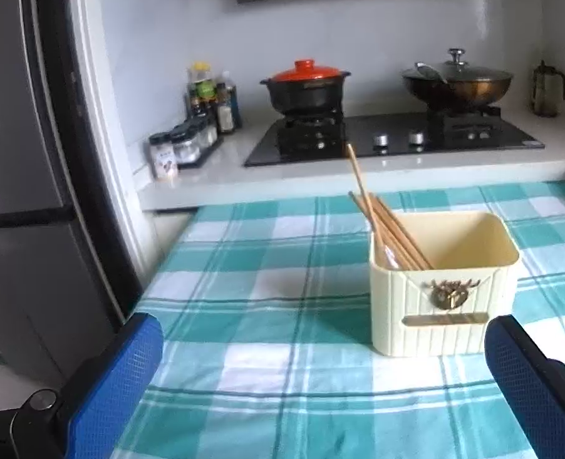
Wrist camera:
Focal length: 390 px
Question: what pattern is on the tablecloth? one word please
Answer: checked

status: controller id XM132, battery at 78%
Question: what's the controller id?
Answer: the controller id is XM132.

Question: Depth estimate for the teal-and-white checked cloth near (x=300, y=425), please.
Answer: 36.3 centimeters

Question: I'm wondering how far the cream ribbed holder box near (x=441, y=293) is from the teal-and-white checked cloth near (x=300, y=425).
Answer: 19.8 centimeters

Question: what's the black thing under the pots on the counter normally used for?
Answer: it's a stove, used for heating and cooking food.

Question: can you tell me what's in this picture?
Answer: a kitchen with a cream holder of wooden sticks on a cloth-covered table, and two lidded pots on a stove behind it, seen between two blue gripper pads.

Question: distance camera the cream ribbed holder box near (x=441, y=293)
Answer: 36.3 centimeters

